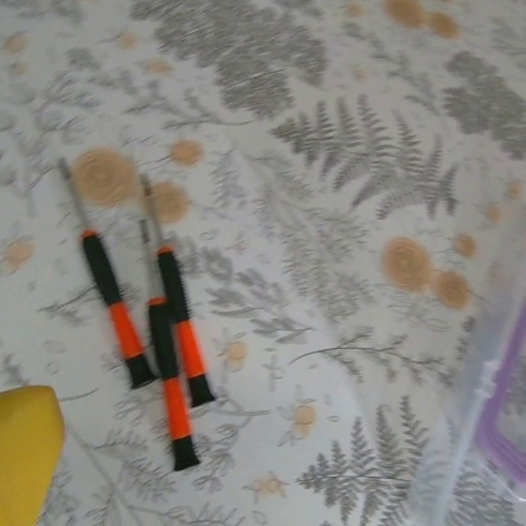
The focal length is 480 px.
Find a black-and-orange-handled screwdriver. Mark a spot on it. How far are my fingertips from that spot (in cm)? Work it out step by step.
Where the fingertips would meet: pixel (301, 406), depth: about 9.4 cm
Black-and-orange-handled screwdriver: pixel (103, 272), depth: about 27.6 cm
Ahead = object depth - fingertip depth = 27.6 - 9.4 = 18.2 cm
Right of the fingertips: about -11.0 cm
Down from the fingertips: about -1.0 cm
Total distance = sqrt(ahead^2 + right^2 + down^2) = sqrt(18.2^2 + (-11.0)^2 + (-1.0)^2) = 21.3 cm
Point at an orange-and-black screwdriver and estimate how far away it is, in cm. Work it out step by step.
Pixel: (185, 457)
Opposite edges: (142, 220), (187, 467)
Apparent size = sqrt((187 - 142)^2 + (467 - 220)^2) = 251 px
Real size: about 14.5 cm
Distance = focal length * real size / apparent size = 480 * 14.5 / 251 = 27.7 cm
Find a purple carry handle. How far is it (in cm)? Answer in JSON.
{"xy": [513, 461], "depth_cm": 33.0}
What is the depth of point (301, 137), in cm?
35.7
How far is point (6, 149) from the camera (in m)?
0.289
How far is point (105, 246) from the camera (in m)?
0.290
